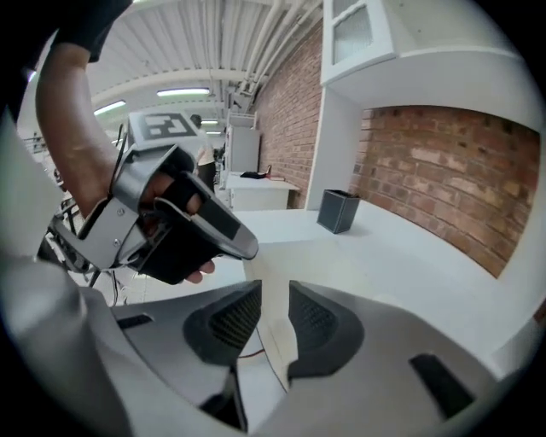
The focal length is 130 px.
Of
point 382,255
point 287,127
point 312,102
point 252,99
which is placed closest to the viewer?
point 382,255

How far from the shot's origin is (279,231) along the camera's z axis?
0.365m

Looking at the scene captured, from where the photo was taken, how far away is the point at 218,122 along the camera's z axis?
392.1cm

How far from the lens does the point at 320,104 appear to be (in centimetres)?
76.1

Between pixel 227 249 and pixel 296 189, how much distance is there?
1.063m

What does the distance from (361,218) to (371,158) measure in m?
0.303

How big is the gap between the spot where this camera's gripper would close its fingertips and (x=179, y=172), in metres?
0.123

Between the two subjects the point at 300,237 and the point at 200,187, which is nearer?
the point at 200,187

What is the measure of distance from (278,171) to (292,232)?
1395 mm

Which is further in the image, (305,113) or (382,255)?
(305,113)

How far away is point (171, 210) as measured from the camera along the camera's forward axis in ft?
0.291

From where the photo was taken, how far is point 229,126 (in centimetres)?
228.9

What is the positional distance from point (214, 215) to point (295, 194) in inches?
46.74

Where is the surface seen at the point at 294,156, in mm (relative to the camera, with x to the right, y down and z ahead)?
(194, -624, 1208)

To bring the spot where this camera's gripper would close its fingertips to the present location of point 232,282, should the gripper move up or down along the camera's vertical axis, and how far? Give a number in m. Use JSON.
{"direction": "down", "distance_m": 0.053}

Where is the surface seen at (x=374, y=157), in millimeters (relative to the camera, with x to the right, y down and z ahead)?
(472, -295, 493)

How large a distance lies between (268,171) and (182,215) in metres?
1.944

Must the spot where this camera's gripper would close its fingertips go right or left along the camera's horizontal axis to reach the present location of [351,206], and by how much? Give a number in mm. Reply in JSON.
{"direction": "right", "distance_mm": 234}

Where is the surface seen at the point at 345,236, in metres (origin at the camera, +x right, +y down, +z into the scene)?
(0.218, 0.055, 0.368)

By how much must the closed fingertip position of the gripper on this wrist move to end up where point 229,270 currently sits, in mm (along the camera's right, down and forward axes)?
(-77, 42, 116)

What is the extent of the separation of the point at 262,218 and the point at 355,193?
0.531m

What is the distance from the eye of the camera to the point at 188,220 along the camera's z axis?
92 mm

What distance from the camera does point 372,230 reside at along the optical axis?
1.383 ft

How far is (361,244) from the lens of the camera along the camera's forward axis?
1.098 feet

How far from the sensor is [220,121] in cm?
391.8

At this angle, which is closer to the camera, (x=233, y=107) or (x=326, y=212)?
(x=326, y=212)

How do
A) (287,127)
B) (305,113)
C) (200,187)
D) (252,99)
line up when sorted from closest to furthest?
(200,187), (305,113), (287,127), (252,99)
